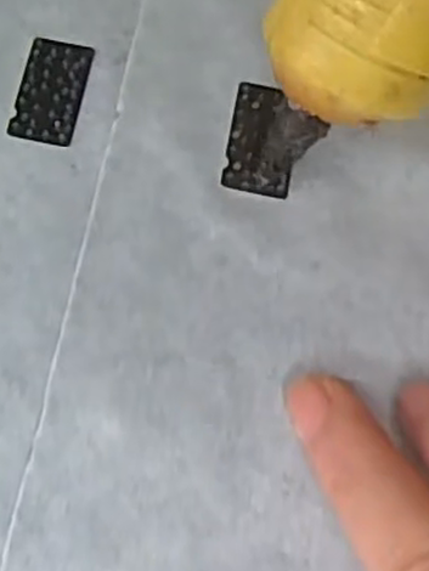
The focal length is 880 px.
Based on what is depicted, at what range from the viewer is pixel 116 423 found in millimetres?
193

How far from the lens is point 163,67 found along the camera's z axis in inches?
8.64

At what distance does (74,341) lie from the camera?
19.7cm

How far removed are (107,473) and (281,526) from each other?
0.04 metres

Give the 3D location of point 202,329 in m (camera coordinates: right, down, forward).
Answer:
(-0.003, 0.009, 0.202)

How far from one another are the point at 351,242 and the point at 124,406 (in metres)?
0.07

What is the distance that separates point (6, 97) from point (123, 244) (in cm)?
4.9

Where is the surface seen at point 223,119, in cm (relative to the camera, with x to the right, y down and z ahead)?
(0.2, -4.1, 21.6)

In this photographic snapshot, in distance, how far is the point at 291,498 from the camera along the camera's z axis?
19.4cm

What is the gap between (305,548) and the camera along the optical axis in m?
0.19

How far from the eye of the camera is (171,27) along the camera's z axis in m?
0.22

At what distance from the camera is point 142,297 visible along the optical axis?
0.20 m

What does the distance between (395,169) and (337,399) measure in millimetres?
60

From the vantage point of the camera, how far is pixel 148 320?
0.658 ft

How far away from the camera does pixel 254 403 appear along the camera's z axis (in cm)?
19.9

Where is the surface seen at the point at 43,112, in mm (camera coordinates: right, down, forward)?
(-42, -43, 211)

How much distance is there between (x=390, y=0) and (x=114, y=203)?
79 mm
